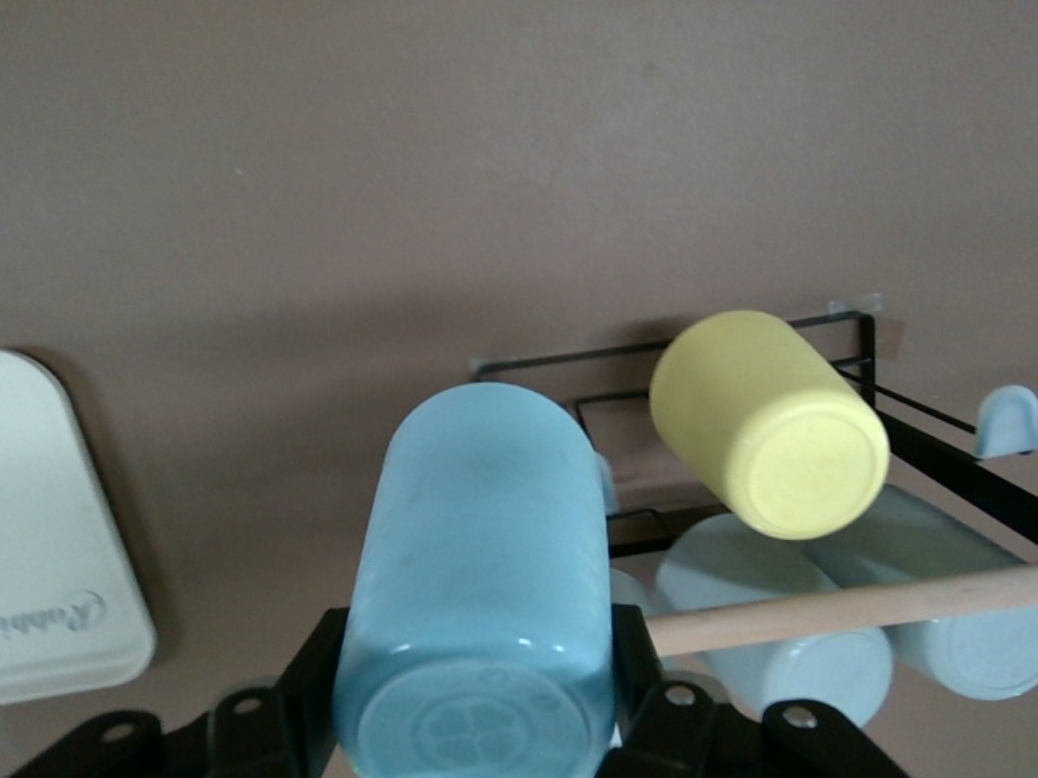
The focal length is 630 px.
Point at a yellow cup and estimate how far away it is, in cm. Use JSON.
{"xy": [758, 414], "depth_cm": 20.8}
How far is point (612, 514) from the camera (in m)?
0.388
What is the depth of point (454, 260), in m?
0.345
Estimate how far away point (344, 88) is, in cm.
31.9
